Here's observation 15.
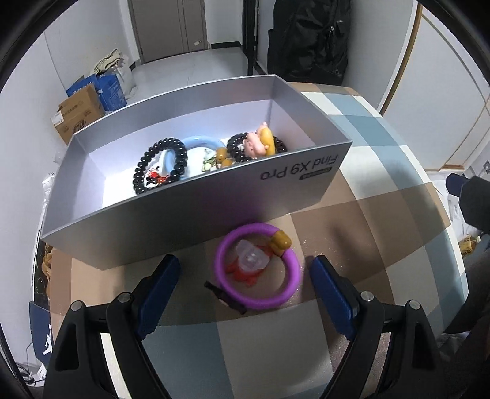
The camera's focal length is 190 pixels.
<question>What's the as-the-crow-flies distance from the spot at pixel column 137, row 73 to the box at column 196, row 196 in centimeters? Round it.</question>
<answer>about 221 centimetres</answer>
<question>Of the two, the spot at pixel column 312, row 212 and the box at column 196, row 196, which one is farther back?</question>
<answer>the spot at pixel column 312, row 212</answer>
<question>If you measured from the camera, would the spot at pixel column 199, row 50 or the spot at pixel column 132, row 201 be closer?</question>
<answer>the spot at pixel column 132, row 201</answer>
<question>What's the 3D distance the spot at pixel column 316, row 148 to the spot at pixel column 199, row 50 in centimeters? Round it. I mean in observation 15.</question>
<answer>about 247 centimetres</answer>
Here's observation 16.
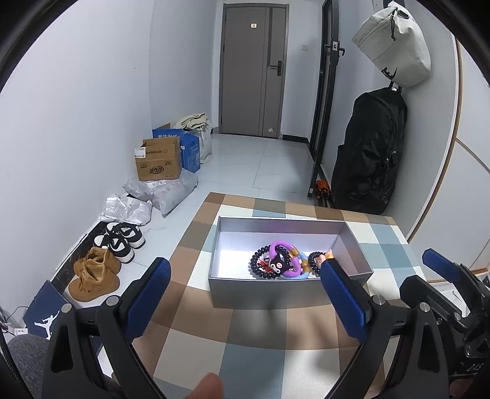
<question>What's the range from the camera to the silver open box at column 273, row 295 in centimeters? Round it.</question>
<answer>about 18 centimetres</answer>
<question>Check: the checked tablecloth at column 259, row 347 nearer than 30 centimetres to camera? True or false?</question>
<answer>true</answer>
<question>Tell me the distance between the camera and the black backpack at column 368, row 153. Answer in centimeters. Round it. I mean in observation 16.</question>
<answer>about 44 centimetres</answer>
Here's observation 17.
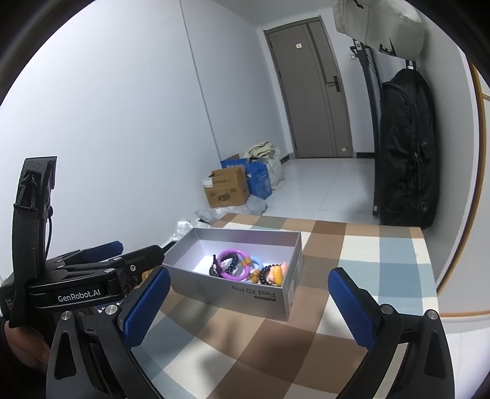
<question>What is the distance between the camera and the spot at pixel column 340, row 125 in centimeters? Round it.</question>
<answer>about 200 centimetres</answer>
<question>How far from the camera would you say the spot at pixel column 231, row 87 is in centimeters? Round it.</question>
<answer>about 145 centimetres</answer>
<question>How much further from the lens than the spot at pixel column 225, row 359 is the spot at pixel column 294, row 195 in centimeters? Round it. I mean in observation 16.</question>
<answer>about 108 centimetres</answer>
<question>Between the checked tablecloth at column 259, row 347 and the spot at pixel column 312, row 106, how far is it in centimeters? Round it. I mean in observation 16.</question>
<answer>about 253 centimetres</answer>
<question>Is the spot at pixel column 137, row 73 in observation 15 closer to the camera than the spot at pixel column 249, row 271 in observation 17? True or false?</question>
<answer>false</answer>
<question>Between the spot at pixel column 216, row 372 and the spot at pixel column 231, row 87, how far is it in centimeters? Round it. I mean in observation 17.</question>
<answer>about 186 centimetres</answer>
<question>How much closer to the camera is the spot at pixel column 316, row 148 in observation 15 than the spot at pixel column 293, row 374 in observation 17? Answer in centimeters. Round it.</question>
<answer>5 centimetres</answer>
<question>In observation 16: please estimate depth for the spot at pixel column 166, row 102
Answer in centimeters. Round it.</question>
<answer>about 122 centimetres</answer>
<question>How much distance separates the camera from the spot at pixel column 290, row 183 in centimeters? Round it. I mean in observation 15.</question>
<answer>about 10 centimetres</answer>
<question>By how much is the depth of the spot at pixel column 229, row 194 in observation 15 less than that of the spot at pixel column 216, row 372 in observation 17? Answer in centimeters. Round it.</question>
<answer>5 centimetres</answer>
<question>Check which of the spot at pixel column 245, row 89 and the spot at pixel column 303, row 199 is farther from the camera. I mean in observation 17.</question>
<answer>the spot at pixel column 245, row 89</answer>
